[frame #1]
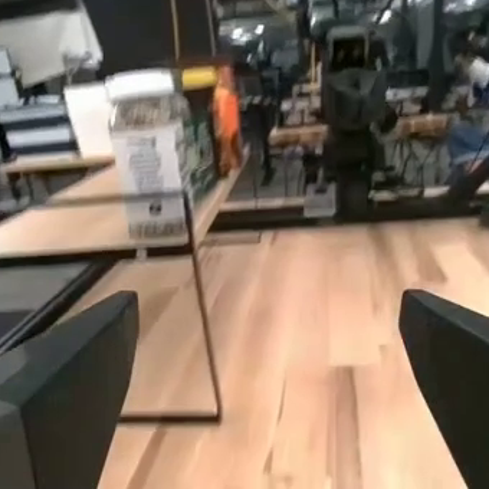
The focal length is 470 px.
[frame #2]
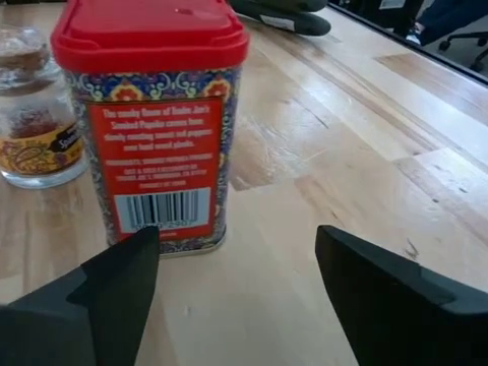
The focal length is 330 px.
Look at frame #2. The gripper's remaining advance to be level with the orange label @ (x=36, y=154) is 37 millimeters.
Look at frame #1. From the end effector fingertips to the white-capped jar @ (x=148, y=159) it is 217 millimeters.
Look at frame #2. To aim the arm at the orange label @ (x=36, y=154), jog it 85 millimeters to the left and 21 millimeters up.
